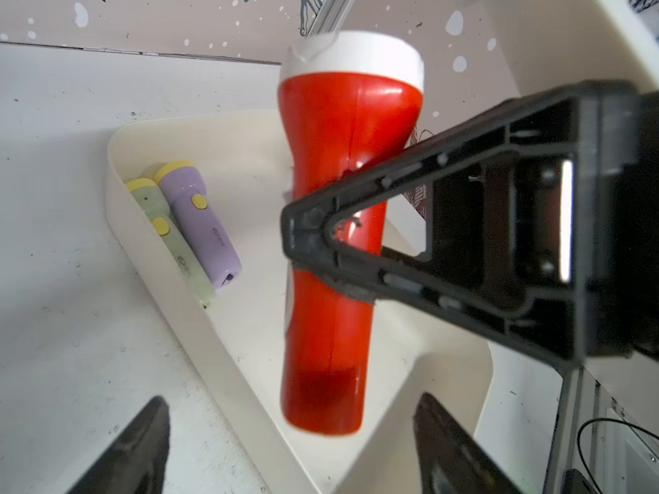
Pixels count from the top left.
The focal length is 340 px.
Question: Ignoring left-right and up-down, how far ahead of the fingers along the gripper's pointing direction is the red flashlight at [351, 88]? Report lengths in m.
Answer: 0.042 metres

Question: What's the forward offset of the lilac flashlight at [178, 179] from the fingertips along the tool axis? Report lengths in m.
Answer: 0.244 metres

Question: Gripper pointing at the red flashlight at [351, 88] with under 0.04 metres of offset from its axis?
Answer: Nope

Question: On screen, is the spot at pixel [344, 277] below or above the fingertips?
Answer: Above

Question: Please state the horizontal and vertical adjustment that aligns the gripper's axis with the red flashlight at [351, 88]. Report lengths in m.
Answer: 0.018 metres right, 0.073 metres up

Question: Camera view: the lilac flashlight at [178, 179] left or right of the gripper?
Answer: Left

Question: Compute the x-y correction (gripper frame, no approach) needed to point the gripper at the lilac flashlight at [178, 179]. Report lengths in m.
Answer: 0.106 metres left, 0.032 metres down

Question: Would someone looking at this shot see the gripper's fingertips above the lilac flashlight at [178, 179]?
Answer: Nope

